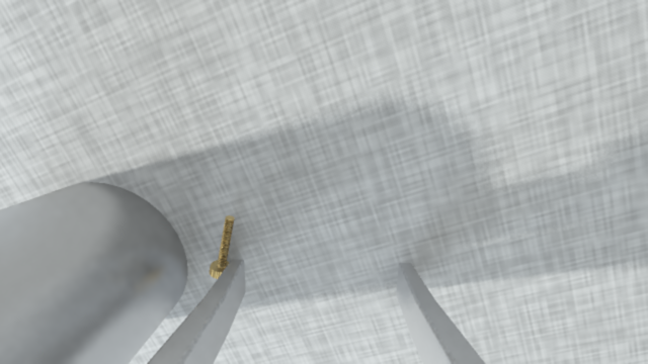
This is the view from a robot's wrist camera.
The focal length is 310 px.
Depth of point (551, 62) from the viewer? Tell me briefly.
The z-distance from the camera to point (551, 62) is 0.109 metres.
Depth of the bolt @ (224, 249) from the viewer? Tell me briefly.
The z-distance from the camera to the bolt @ (224, 249) is 0.135 metres.
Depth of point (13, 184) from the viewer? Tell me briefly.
The z-distance from the camera to point (13, 184) is 0.142 metres.
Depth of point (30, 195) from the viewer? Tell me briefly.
The z-distance from the camera to point (30, 195) is 0.143 metres.
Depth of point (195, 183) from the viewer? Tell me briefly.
The z-distance from the camera to point (195, 183) is 0.134 metres.
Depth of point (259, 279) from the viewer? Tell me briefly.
The z-distance from the camera to point (259, 279) is 0.146 metres.
